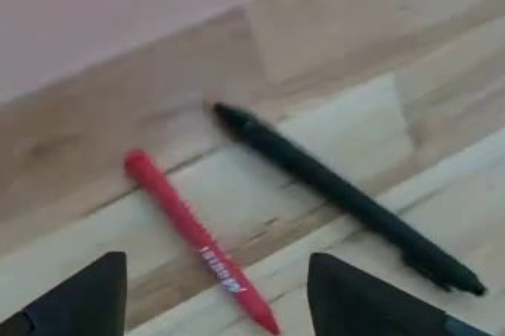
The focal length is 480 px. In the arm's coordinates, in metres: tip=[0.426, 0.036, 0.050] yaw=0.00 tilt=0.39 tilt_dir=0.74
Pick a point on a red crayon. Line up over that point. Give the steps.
Red crayon: pixel (143, 173)
Where the gripper would land: (162, 235)
Error right in the picture ≈ -0.006 m
Error up in the picture ≈ 0.022 m
Picture right, in the arm's axes = (cos(yaw), sin(yaw)) = (cos(0.00), sin(0.00)) = (1.000, 0.000)
Picture up, in the arm's axes = (-sin(yaw), cos(yaw)) = (0.000, 1.000)
Move = error right * picture right + error up * picture up = -0.006 * (1.000, 0.000) + 0.022 * (0.000, 1.000) = (-0.006, 0.022) m
Target = tip + move = (0.426, 0.036) + (-0.006, 0.022) = (0.420, 0.058) m
Distance to move = sqrt((-0.006)^2 + 0.022^2) = 0.023 m
Lined up before the move (within 0.02 m)? 0.023 >= 0.02, so no
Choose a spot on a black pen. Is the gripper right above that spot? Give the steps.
Black pen: pixel (426, 257)
Where the gripper would land: (162, 235)
Error right in the picture ≈ 0.109 m
Error up in the picture ≈ -0.014 m
Picture right, in the arm's axes = (cos(yaw), sin(yaw)) = (cos(0.00), sin(0.00)) = (1.000, 0.000)
Picture up, in the arm's axes = (-sin(yaw), cos(yaw)) = (0.000, 1.000)
Move = error right * picture right + error up * picture up = 0.109 * (1.000, 0.000) + (-0.014) * (0.000, 1.000) = (0.109, -0.014) m
Target = tip + move = (0.426, 0.036) + (0.109, -0.014) = (0.535, 0.022) m
Distance to move = sqrt(0.109^2 + (-0.014)^2) = 0.110 m
Lined up (within 0.02 m)? 0.110 >= 0.02, so no
